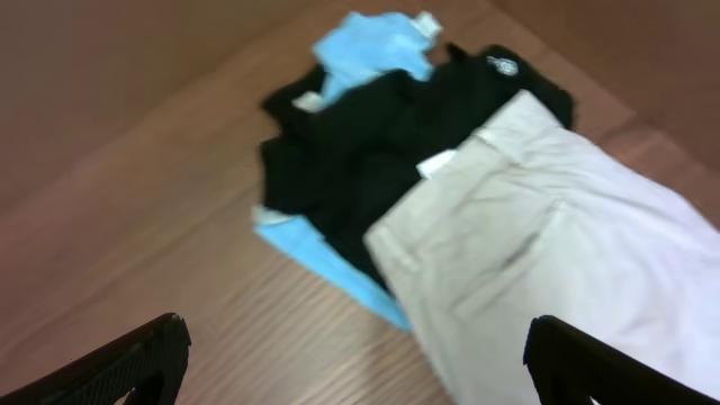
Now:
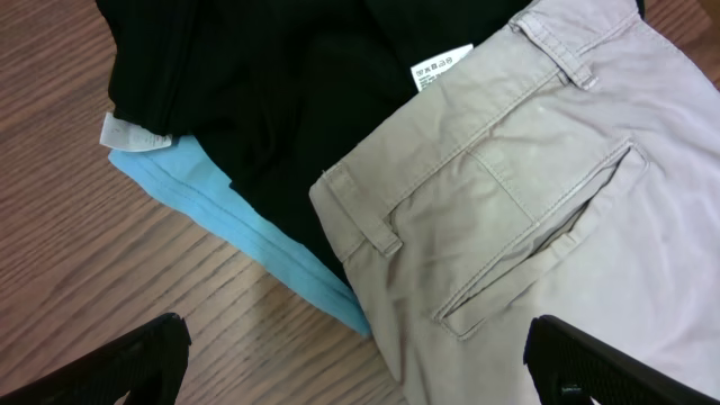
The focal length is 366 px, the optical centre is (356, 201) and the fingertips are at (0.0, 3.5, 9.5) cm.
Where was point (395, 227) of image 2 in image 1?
[416, 256]
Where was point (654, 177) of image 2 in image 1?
[579, 216]
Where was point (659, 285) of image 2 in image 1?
[600, 287]
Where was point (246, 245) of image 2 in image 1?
[332, 276]
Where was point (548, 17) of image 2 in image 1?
[496, 130]
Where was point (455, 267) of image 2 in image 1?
[454, 277]
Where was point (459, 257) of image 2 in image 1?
[457, 271]
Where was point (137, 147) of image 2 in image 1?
[273, 221]
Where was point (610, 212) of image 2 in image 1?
[552, 239]
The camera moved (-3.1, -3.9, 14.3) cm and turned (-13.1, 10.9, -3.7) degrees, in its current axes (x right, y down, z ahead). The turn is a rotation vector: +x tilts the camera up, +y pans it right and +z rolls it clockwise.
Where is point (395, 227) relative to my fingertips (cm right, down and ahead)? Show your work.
Same point in image 1: (416, 256)
Lens distortion: small
Corrected for the turn = (416, 256) rotated by (13.1, -10.9, 3.7) degrees = (344, 173)
Disparity in y = 173 - 227 = -54 px
Pixels from centre = 173 - 201 = -28 px
Depth = (focal length * move down - pixels from centre * move ahead) / disparity = (366 * (-3.9) - (-28) * 14.3) / (-54) = (-1427.4 - (-400.4)) / (-54) = -1027 / (-54) = 19.0 cm
Right of the camera = (x - centre x) * depth / focal length = (395 - 356) * 19.0 / 366 = 2.0 cm
Down from the camera = (y - centre y) * depth / focal length = (227 - 201) * 19.0 / 366 = 1.3 cm
From the fingertips = (right, down, depth) - fingertips = (2.0, 1.3, 19.0) - (0.0, 3.5, 9.5) = (2.0, -2.2, 9.5) cm
Between the fingers? no
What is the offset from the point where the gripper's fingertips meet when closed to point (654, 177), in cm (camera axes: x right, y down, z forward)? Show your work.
Same point in image 1: (579, 216)
Lens distortion: small
Corrected for the turn = (579, 216) rotated by (13.1, -10.9, 3.7) degrees = (496, 145)
Disparity in x = 496 - 654 = -158 px
Pixels from centre = 496 - 356 = 140 px
Depth = (focal length * move right - pixels from centre * move ahead) / disparity = (366 * (-3.1) - 140 * 14.3) / (-158) = (-1134.6 - 2002) / (-158) = -3136.6 / (-158) = 19.9 cm
Right of the camera ~ 16.4 cm
Down from the camera ~ -1.3 cm
From the fingertips = (right, down, depth) - fingertips = (16.4, -1.3, 19.9) - (0.0, 3.5, 9.5) = (16.4, -4.8, 10.4) cm
Between the fingers? no
